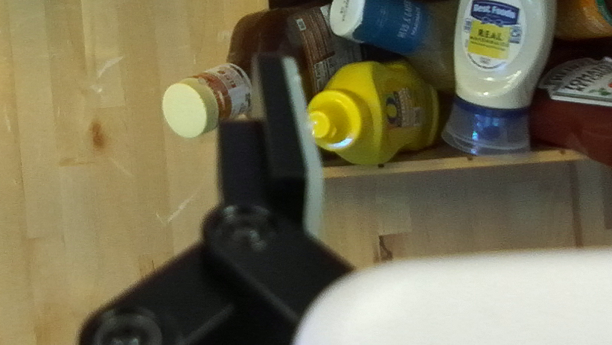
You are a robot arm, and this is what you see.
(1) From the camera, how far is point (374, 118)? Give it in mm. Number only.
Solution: 534
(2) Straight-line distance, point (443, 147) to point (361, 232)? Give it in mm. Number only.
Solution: 106
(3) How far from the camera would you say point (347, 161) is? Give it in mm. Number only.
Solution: 580
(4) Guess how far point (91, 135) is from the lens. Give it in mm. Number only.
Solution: 602
